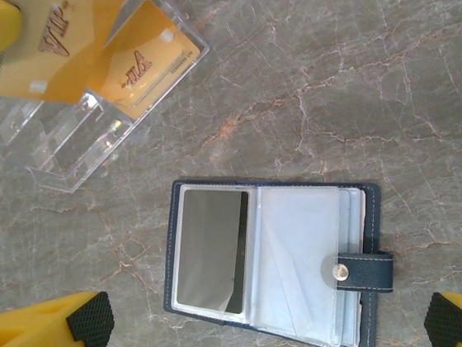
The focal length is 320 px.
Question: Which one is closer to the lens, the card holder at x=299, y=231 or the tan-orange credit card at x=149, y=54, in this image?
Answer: card holder

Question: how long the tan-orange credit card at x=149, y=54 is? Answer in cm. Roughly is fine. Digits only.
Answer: 8

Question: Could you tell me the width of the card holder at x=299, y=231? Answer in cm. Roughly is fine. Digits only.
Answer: 10

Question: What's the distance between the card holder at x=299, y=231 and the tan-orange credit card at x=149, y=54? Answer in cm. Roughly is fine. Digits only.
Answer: 18

